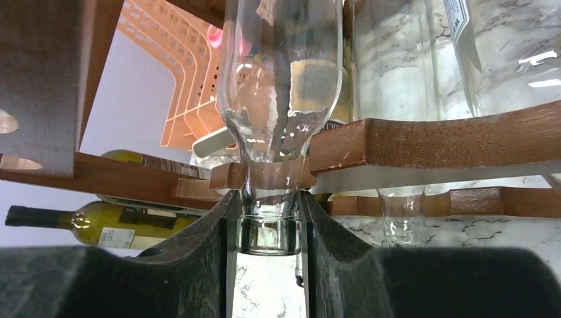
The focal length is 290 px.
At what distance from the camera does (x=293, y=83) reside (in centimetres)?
12.3

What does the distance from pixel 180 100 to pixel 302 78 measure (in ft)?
1.883

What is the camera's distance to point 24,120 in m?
0.086

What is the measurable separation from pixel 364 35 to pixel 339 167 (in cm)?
28.0

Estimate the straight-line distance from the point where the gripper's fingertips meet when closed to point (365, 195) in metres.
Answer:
0.111

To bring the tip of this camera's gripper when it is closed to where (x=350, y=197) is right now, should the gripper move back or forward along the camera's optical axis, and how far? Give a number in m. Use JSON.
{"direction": "forward", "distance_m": 0.083}

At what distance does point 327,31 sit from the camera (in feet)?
0.418

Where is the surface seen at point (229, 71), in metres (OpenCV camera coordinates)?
(-0.023, -0.040, 0.127)

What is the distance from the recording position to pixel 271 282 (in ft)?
1.165

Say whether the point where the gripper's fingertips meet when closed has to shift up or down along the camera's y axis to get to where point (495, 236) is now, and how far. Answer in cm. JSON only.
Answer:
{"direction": "down", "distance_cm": 2.9}

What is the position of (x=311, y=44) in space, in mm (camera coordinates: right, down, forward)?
(13, -51, 124)

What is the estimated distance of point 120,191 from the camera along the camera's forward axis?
0.232 meters

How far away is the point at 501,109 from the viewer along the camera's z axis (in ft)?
0.617

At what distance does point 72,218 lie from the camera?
17.18 inches

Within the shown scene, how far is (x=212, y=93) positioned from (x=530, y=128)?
1.819ft

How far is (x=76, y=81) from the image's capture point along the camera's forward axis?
64 mm

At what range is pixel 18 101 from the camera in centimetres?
7.3

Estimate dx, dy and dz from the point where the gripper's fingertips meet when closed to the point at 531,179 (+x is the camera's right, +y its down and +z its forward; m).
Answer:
(0.142, -0.009, 0.007)

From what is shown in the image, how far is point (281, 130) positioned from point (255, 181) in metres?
0.026

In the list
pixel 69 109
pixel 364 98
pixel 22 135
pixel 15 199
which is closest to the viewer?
pixel 69 109

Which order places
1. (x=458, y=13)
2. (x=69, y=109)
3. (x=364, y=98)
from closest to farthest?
(x=69, y=109)
(x=458, y=13)
(x=364, y=98)

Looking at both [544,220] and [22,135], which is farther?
[544,220]

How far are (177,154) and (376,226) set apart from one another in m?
0.542

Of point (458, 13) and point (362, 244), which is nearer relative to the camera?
point (362, 244)

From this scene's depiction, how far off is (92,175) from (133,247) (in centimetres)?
30.3

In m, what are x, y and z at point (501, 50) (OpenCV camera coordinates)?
(0.154, -0.078, 0.200)

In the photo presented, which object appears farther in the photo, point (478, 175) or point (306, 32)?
point (306, 32)
